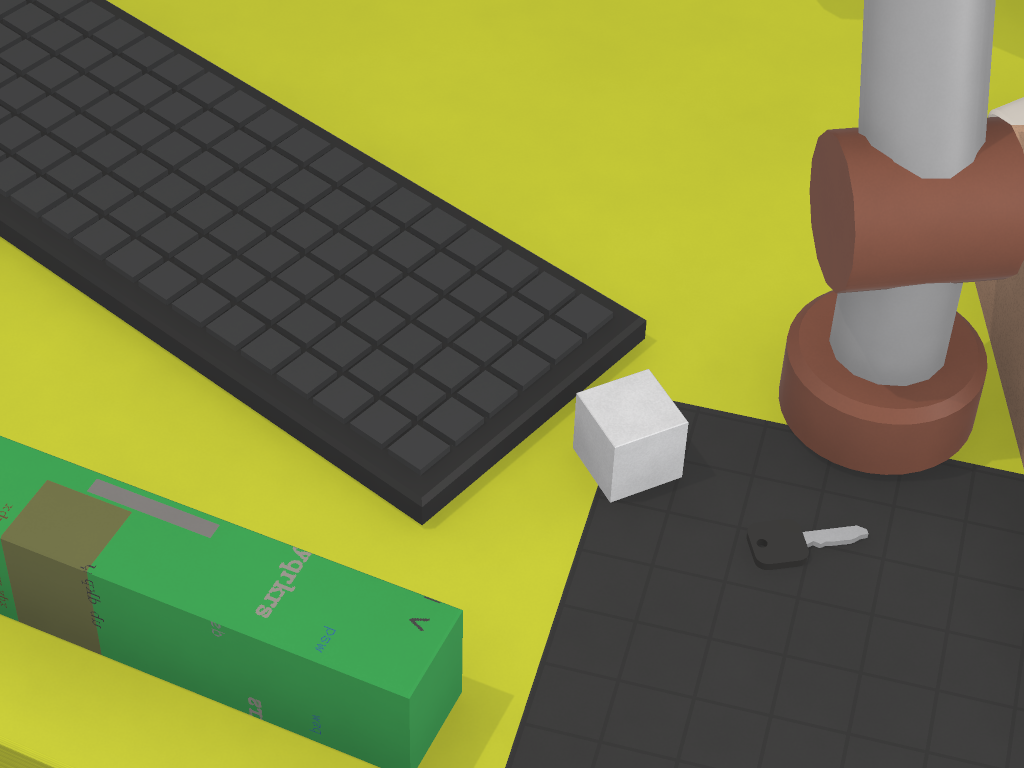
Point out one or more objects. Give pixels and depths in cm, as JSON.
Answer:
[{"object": "key", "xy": [793, 542], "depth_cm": 78.6}, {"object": "cube", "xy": [629, 435], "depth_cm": 78.4}]

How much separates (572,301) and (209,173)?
0.165m

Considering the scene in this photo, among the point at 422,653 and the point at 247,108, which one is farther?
the point at 247,108

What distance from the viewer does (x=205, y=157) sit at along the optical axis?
0.908m

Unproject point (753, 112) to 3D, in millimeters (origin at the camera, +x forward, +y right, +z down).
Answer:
(965, 107, -120)

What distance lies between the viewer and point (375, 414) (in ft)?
2.648

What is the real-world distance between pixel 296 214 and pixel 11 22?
182mm

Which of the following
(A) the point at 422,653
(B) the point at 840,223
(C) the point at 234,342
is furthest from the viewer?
(C) the point at 234,342

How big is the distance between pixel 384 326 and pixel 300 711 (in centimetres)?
18.0

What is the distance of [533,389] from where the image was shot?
0.822m

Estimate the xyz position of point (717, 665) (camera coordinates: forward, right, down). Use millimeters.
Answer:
(751, 71, 97)

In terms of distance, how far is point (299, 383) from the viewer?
817mm

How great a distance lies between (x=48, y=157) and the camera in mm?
905

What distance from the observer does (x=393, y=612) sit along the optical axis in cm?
70.6

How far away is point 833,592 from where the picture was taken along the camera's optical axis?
30.50 inches

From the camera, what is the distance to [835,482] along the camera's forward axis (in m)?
0.811

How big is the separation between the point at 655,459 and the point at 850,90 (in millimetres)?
261

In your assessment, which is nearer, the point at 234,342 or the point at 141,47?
the point at 234,342
